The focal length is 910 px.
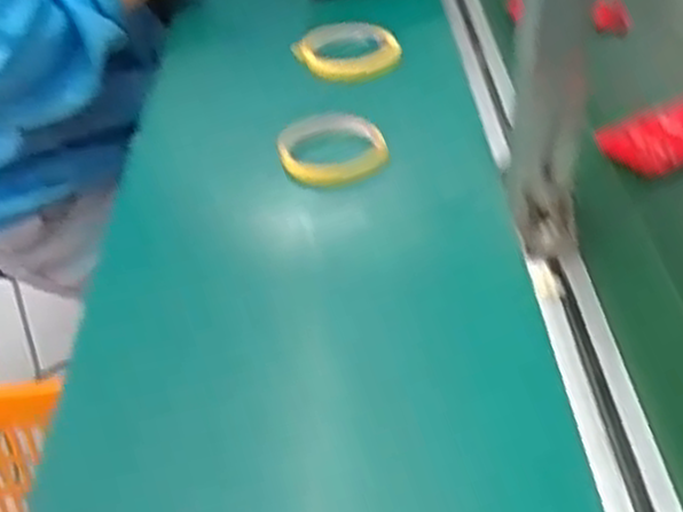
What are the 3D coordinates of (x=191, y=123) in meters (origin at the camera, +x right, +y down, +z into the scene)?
(-0.162, -0.144, 0.987)

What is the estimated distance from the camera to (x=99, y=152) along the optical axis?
1007 mm

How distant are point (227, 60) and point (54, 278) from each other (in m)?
0.346

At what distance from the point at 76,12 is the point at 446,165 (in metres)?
0.533

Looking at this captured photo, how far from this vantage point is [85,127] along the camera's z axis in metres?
0.990

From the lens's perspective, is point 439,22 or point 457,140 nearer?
point 439,22

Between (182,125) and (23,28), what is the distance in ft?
0.728

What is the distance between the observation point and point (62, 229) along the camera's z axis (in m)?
1.042

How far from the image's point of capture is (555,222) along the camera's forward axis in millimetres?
628

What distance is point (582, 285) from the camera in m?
0.595

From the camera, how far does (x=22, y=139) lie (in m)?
0.965

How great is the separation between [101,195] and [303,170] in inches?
15.28

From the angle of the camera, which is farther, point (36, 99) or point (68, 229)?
point (68, 229)

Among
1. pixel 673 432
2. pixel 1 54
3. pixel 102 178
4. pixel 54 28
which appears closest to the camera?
pixel 673 432

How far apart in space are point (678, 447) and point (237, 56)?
0.589 meters

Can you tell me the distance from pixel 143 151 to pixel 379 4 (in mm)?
320

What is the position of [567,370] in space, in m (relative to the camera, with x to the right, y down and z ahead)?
(0.141, 0.071, 0.561)

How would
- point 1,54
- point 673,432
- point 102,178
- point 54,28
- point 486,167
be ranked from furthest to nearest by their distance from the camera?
1. point 486,167
2. point 102,178
3. point 54,28
4. point 1,54
5. point 673,432

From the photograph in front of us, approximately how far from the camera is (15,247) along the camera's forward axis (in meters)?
1.045

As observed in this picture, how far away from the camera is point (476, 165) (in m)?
1.218

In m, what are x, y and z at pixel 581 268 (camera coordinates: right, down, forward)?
(0.161, 0.008, 0.604)

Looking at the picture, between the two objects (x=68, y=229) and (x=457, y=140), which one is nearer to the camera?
(x=68, y=229)

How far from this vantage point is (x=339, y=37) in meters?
0.894
